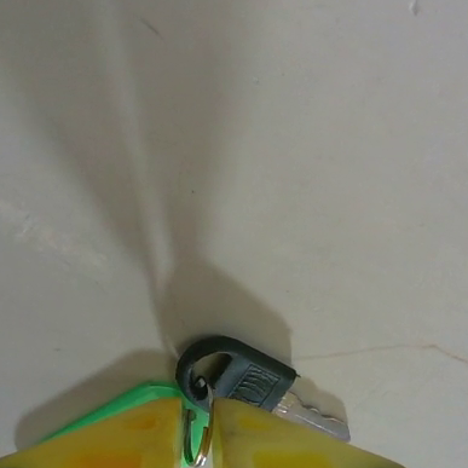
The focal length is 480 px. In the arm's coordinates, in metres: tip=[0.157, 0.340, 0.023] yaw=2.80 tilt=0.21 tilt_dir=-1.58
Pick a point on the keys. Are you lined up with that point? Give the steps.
Keys: at (230, 379)
Going straight down, the gripper lands at: (199, 404)
Error right in the picture ≈ 0.006 m
Error up in the picture ≈ 0.006 m
Picture right, in the arm's axes = (cos(yaw), sin(yaw)) = (cos(2.80), sin(2.80)) = (-0.942, 0.335)
Picture up, in the arm's axes = (-sin(yaw), cos(yaw)) = (-0.335, -0.942)
Move = error right × picture right + error up × picture up = 0.006 × (-0.942, 0.335) + 0.006 × (-0.335, -0.942) = (-0.008, -0.004) m
Target = tip + move = (0.157, 0.340) + (-0.008, -0.004) = (0.149, 0.336) m
Distance to move = √((-0.008)² + (-0.004)²) = 0.009 m
Lined up (within 0.02 m)? 0.009 < 0.02, so yes
